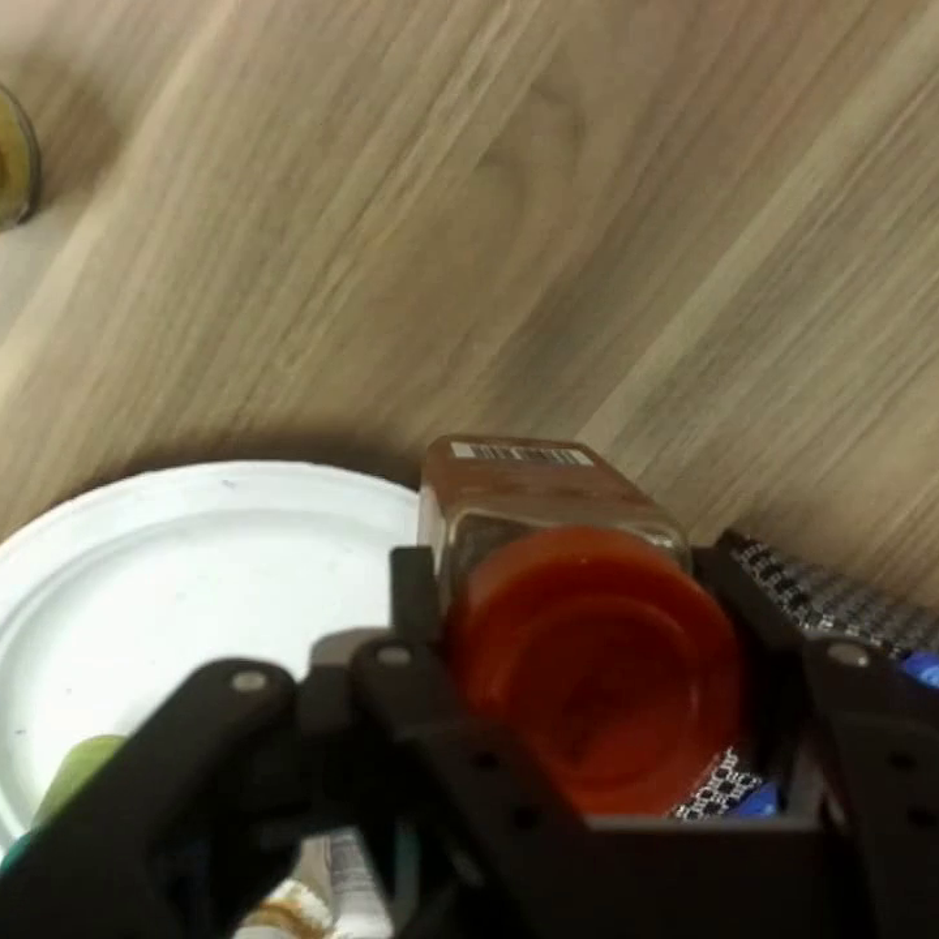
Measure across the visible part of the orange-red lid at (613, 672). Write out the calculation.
Physical size ≈ 4.4 cm
Edge pixels: (493, 555), (710, 766)
Size in the image = √((710 - 493)² + (766 - 555)²) = 303 px
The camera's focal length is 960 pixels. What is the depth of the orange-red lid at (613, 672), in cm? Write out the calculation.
Depth = focal length · physical size / size in the image = 960 · 4.4 / 303 = 13.9 cm
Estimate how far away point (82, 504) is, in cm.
27.6
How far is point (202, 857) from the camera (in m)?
0.098
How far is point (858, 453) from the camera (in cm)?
31.5
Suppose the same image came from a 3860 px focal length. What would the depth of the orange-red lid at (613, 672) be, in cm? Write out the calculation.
Depth = focal length · physical size / size in the image = 3860 · 4.4 / 303 = 56.1 cm
